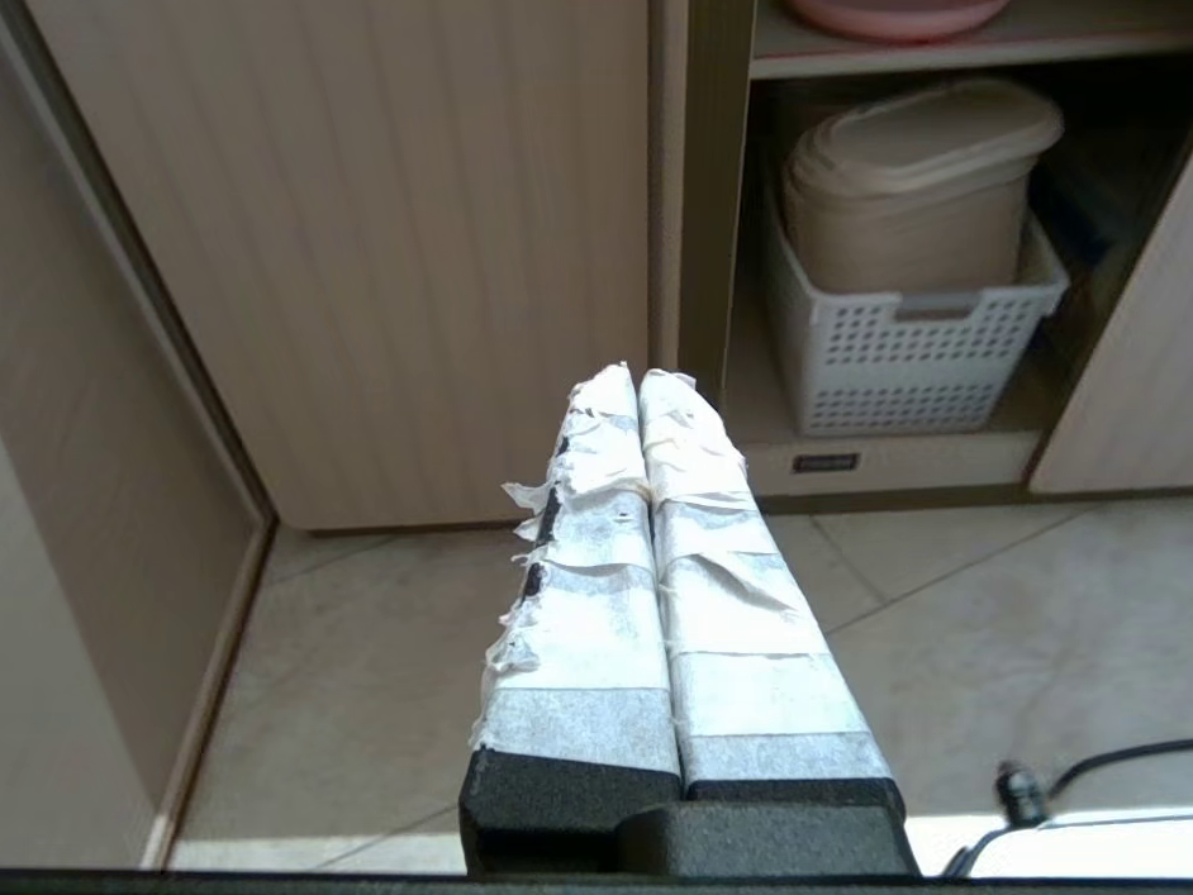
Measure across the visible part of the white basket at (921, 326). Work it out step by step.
Actual size: about 26.2 cm
Endpoints: (772, 314), (1030, 336)
Apparent size = sqrt((1030 - 772)^2 + (336 - 314)^2) = 259 px
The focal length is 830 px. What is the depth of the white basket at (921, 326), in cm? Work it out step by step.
Distance = focal length * actual size / apparent size = 830 * 26.2 / 259 = 84.0 cm
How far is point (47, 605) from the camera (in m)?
0.581
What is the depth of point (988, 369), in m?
0.865
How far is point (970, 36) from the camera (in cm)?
67.6
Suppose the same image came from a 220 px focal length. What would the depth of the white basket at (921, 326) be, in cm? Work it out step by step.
Distance = focal length * actual size / apparent size = 220 * 26.2 / 259 = 22.3 cm
